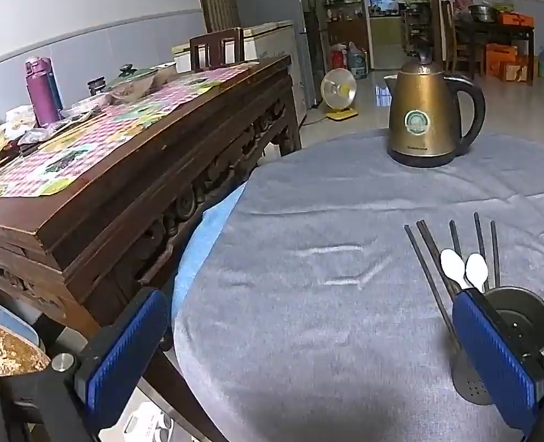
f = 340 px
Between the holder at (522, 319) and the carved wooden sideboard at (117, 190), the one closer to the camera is the holder.
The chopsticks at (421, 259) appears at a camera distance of 438 millimetres.
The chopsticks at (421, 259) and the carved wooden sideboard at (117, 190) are 429 millimetres apart.
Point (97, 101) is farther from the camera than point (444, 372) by 540 millimetres.
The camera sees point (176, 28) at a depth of 1989 millimetres.
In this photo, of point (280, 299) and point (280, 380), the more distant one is point (280, 299).
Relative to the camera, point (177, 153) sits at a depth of 554 millimetres.
